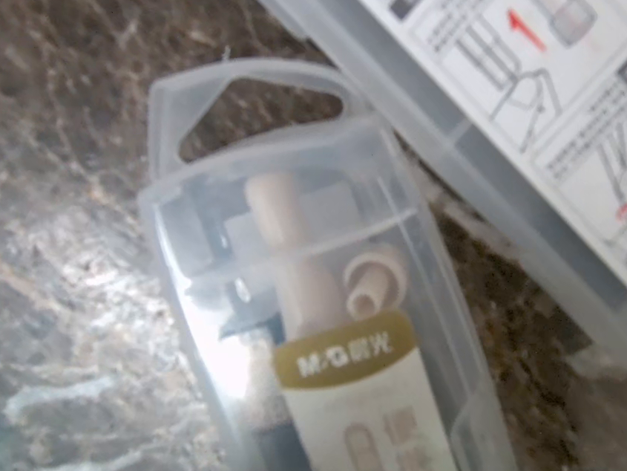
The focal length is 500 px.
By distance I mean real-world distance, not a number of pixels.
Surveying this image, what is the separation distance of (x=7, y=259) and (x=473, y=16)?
9.4 cm

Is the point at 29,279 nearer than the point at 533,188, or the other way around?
the point at 533,188

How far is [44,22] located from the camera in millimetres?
94

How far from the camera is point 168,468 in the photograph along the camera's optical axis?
0.364 feet

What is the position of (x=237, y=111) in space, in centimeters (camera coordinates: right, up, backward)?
(-1.2, 2.0, -9.0)

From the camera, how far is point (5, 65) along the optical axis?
0.098 m

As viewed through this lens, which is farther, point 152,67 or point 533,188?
point 152,67

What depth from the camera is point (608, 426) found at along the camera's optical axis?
0.086 m

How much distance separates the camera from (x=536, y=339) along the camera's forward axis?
0.279ft

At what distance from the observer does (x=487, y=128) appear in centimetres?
6.3

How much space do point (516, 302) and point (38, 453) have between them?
101 mm

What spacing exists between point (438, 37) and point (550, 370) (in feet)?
0.196

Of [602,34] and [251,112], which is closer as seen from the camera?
[602,34]

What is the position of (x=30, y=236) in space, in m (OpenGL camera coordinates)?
(-0.050, 0.000, -0.105)

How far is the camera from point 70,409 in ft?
0.369

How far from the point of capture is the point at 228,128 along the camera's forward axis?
0.090 m

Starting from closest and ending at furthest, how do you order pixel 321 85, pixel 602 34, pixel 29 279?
pixel 602 34 → pixel 321 85 → pixel 29 279

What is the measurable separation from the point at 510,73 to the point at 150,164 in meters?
0.064

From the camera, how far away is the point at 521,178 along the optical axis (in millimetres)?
63

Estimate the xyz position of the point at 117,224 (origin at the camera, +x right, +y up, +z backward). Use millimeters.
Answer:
(-34, 2, -100)

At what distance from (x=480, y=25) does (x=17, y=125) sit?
0.271 feet

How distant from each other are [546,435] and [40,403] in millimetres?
100

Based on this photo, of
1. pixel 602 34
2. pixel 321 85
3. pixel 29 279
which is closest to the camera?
pixel 602 34
